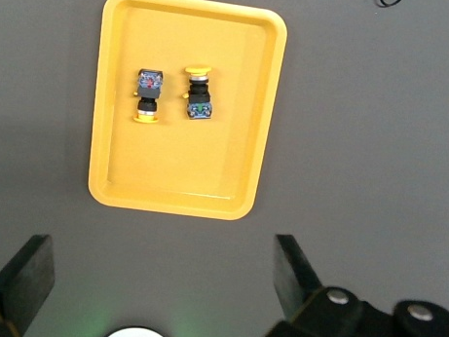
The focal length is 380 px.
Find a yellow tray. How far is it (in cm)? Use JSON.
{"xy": [181, 165], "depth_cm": 61.9}
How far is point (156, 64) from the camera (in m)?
0.578
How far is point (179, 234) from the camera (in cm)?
65.1
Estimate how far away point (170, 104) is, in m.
0.594
